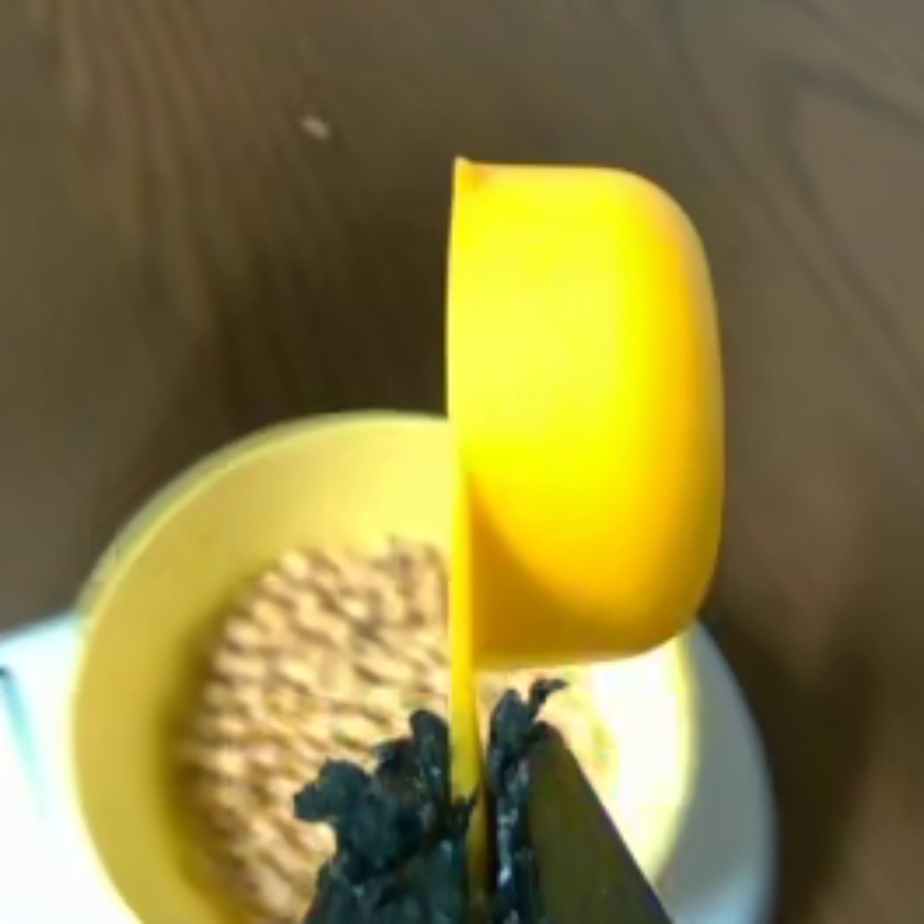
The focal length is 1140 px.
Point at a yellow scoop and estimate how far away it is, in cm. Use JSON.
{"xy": [582, 411], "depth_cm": 10.1}
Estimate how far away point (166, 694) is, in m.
0.242
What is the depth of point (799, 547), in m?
0.320
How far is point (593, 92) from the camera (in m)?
0.427
